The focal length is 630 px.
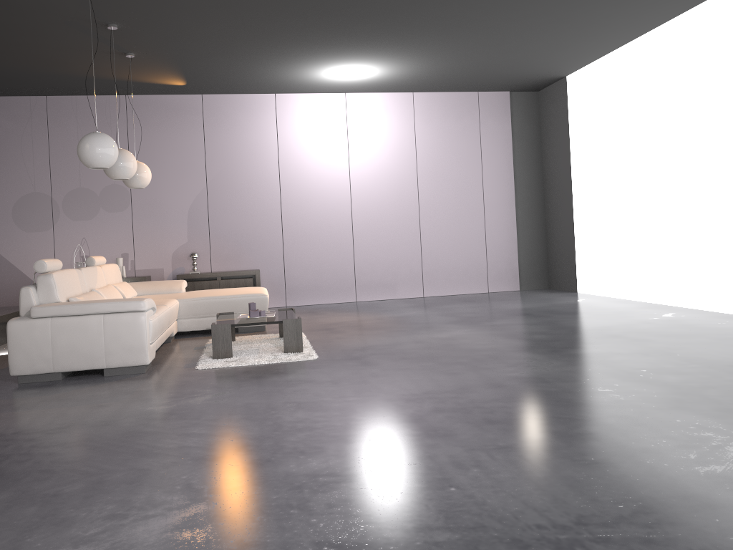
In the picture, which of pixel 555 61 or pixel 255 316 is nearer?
pixel 255 316

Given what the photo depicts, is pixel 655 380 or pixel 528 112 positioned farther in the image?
pixel 528 112

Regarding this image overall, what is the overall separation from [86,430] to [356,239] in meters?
6.15

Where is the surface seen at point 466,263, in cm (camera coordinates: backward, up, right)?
(-940, -30, 148)

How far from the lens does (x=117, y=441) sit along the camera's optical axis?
2.94m

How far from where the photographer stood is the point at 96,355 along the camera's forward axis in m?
4.48

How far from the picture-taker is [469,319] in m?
6.55

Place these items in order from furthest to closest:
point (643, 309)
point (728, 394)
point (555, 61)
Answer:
point (555, 61) > point (643, 309) > point (728, 394)

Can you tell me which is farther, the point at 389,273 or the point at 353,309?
the point at 389,273

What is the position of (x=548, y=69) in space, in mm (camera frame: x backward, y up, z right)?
(-8380, 2296, 2408)

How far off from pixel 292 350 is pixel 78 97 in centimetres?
548

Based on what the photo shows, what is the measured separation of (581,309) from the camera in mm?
6959

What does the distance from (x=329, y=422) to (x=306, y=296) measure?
593 centimetres

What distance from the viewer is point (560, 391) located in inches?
135

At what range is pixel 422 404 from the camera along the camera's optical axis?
3304 mm

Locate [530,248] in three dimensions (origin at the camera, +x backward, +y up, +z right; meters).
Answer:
(-9.60, -0.07, 2.49)

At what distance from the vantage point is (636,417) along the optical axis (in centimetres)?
290

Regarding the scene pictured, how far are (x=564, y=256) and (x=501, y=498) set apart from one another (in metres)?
7.46

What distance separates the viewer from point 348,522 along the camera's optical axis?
1966 mm

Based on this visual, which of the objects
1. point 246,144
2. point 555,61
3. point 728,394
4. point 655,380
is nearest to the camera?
point 728,394

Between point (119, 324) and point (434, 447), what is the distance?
2782 millimetres

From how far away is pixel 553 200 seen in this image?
9347 mm

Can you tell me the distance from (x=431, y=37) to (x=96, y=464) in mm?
5488
